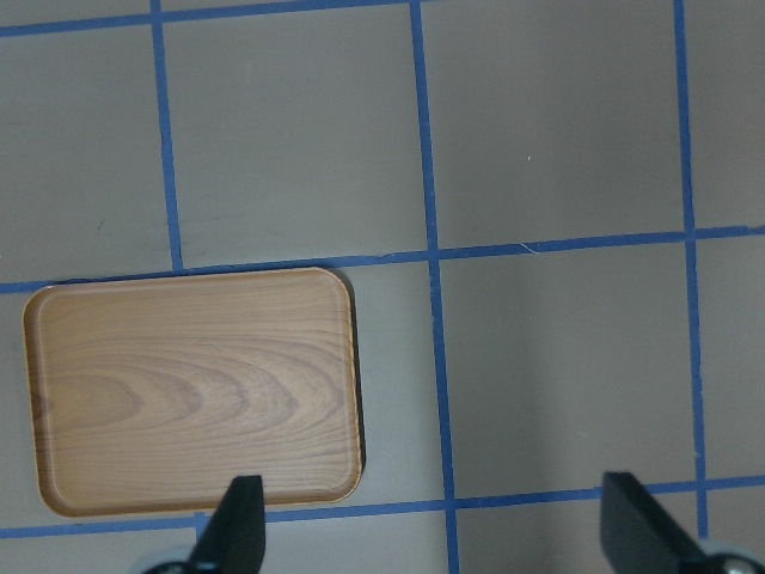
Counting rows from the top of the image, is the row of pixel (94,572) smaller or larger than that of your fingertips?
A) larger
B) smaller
A
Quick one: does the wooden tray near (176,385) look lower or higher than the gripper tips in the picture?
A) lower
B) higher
B
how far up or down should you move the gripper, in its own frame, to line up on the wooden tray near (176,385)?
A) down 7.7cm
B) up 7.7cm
A
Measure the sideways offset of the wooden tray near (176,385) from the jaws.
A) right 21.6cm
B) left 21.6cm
B
